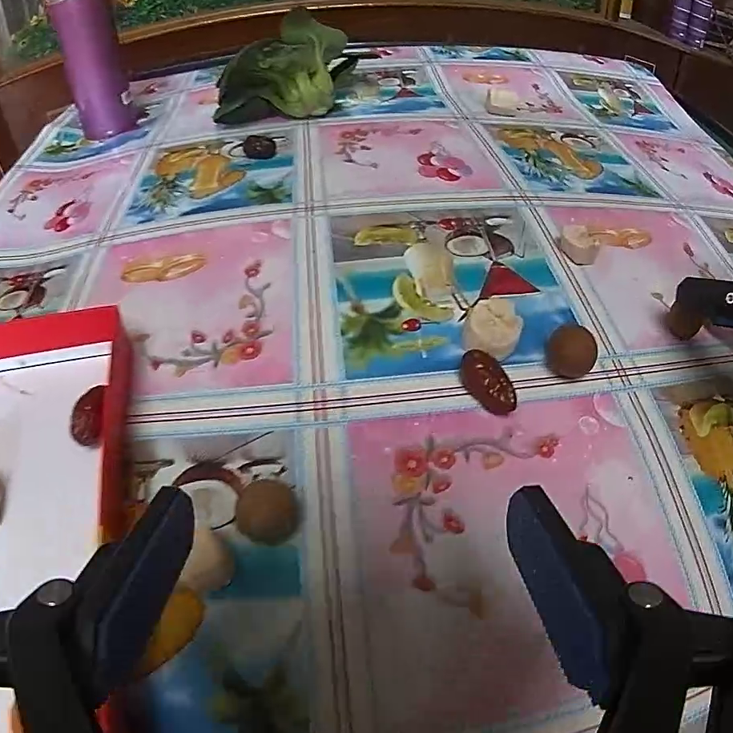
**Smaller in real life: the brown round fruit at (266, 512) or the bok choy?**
the brown round fruit

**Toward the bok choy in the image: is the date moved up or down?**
up

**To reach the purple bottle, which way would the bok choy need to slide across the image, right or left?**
left

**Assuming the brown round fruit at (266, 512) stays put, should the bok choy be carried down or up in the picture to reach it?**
down

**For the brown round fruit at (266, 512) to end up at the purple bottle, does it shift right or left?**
left

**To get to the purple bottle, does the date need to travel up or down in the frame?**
up

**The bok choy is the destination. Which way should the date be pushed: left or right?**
left

